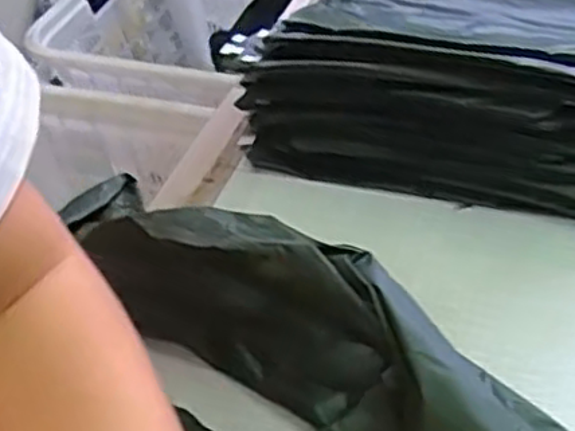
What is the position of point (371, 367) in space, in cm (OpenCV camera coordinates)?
(4.7, 8.4, 43.6)

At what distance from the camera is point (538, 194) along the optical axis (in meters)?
0.528

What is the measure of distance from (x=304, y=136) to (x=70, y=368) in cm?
32.7

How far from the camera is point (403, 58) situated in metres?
0.548

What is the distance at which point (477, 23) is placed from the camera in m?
0.671

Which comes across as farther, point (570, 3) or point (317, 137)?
point (570, 3)

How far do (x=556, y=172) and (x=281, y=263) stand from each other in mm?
214

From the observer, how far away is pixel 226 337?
1.549 ft

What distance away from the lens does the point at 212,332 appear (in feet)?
1.567

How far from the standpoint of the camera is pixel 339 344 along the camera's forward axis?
44.0 centimetres

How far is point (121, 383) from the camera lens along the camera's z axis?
0.308m

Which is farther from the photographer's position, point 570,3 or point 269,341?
point 570,3

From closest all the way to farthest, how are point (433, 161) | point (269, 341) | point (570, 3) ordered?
1. point (269, 341)
2. point (433, 161)
3. point (570, 3)

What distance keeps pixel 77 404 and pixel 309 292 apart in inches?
6.08

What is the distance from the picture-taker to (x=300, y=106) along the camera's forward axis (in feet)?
1.958

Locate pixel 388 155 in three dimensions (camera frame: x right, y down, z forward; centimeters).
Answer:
(7.3, -4.3, 56.5)

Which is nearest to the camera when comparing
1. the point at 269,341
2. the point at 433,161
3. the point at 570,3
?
the point at 269,341

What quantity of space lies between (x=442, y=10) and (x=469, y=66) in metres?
0.179

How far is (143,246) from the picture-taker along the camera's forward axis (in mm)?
478

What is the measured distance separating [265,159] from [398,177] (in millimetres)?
107

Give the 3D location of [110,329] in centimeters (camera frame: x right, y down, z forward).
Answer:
(-6.9, 4.5, 32.4)

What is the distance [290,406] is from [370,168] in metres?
0.194

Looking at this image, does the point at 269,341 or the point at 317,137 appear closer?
the point at 269,341
